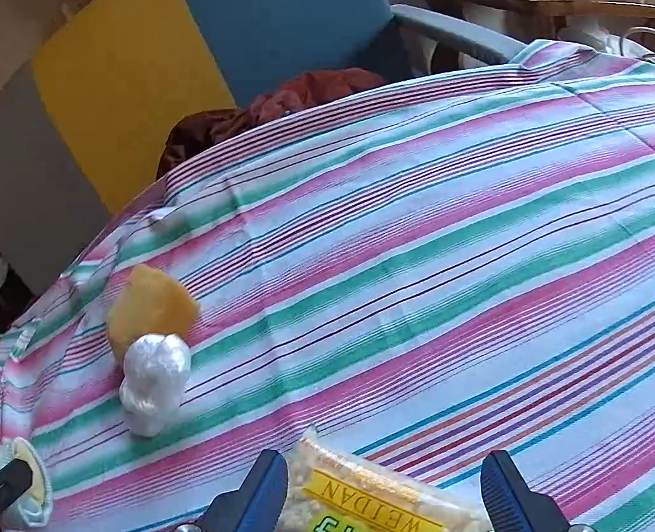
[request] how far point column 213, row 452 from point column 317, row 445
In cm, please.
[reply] 7 cm
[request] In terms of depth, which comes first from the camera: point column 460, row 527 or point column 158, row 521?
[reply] point column 460, row 527
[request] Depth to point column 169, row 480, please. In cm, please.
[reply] 19 cm
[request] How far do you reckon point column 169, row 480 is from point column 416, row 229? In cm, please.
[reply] 22 cm
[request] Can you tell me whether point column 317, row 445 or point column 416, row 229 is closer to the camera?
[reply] point column 317, row 445
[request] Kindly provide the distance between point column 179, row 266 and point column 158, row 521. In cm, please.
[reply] 20 cm
